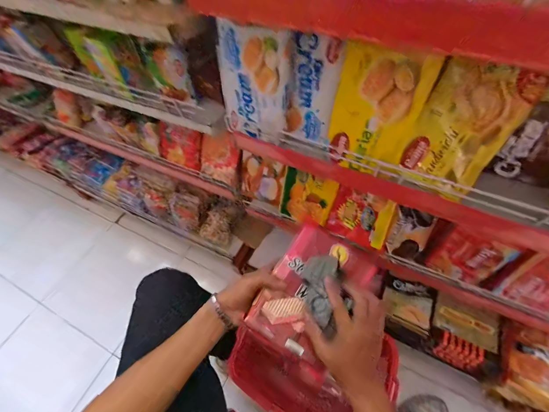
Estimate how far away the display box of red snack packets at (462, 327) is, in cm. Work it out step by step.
Edges: (438, 293), (470, 372)
Physical size: about 22.6 cm
Size in pixels = sqrt((470 - 438)^2 + (372 - 293)^2) = 85 px
Focal length: about 260 px
Distance from the camera = focal length * physical size / size in pixels = 260 * 22.6 / 85 = 69.1 cm
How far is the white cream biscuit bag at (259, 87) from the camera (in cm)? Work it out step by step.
Edges: (255, 26), (247, 135)
Physical size: about 19.1 cm
Size in pixels = sqrt((255 - 247)^2 + (135 - 26)^2) = 109 px
Distance from the camera = focal length * physical size / size in pixels = 260 * 19.1 / 109 = 45.6 cm
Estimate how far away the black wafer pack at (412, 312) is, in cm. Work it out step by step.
Edges: (385, 273), (429, 352)
Physical size: about 25.5 cm
Size in pixels = sqrt((429 - 385)^2 + (352 - 273)^2) = 90 px
Distance from the camera = focal length * physical size / size in pixels = 260 * 25.5 / 90 = 73.7 cm
